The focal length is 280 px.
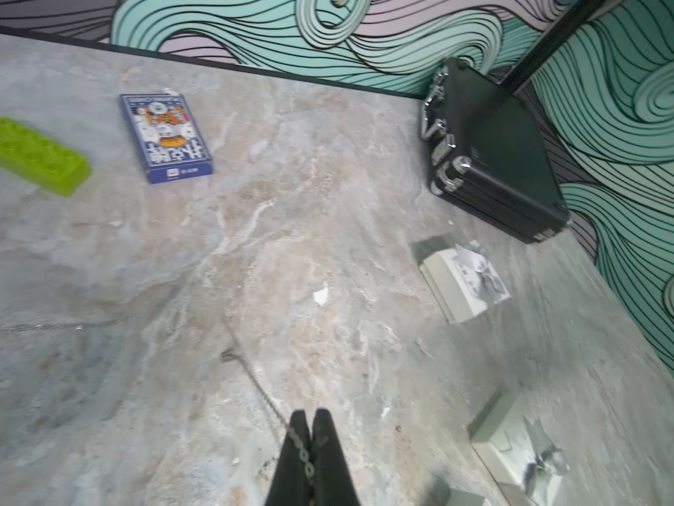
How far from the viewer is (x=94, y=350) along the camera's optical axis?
0.179 m

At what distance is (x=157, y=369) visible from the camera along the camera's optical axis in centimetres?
19.2

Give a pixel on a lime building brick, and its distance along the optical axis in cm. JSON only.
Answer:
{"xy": [31, 155], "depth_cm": 19.6}

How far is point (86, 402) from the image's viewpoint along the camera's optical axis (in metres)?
0.166

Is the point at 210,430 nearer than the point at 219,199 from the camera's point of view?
Yes

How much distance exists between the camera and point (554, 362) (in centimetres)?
39.3

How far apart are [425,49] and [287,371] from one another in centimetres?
56.2

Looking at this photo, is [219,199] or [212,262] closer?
[212,262]

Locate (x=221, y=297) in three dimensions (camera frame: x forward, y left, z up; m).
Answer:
(0.235, 0.100, -0.036)

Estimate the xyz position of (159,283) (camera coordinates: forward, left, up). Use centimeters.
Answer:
(21.7, 14.5, -2.4)

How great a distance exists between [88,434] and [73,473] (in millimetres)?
19

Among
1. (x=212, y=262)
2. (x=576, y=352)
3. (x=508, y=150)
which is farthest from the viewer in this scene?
(x=508, y=150)

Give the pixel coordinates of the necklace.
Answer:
(259, 387)

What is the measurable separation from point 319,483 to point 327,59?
0.530 m

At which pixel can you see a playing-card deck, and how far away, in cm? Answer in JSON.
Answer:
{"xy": [168, 139], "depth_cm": 25.7}

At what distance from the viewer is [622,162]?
57.1cm

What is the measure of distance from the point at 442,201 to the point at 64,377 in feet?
1.505

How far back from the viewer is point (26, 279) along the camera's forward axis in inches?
7.01

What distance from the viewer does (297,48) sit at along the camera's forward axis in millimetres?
432

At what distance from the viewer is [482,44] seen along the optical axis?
57.9 centimetres
